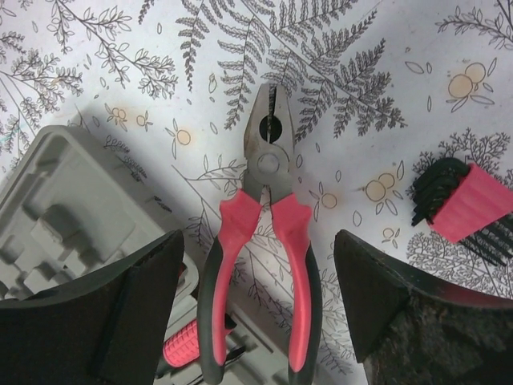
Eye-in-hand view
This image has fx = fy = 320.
### How far must you still advance to be level with the pliers? Use cm.
About 3.9 cm.

### What left-right shift would put the TCP in line with the pliers? Use cm.
0.6 cm to the right.

